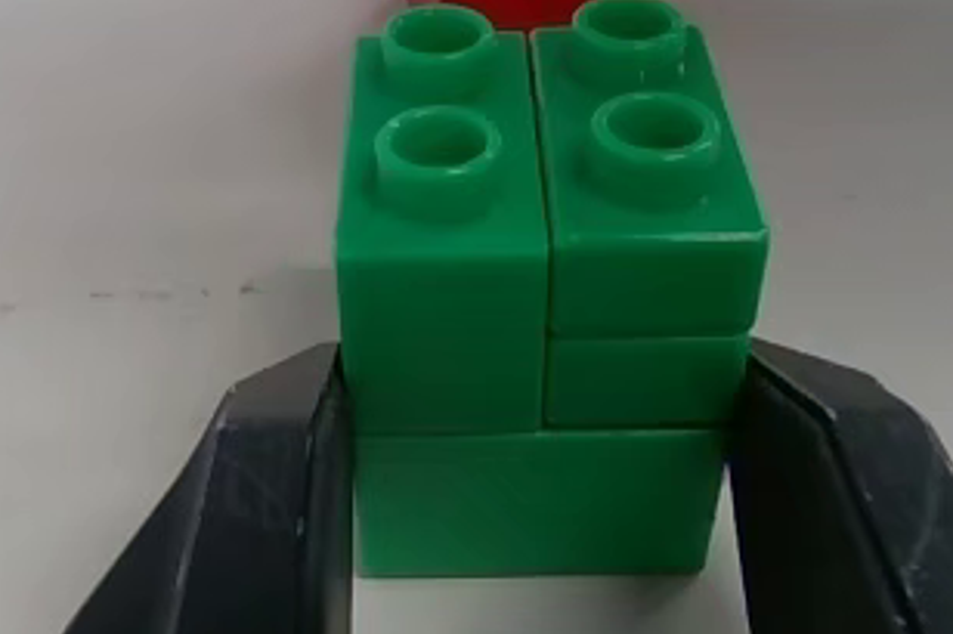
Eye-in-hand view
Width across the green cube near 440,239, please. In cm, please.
1.5 cm.
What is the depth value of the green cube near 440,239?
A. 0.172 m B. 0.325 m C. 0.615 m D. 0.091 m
D. 0.091 m
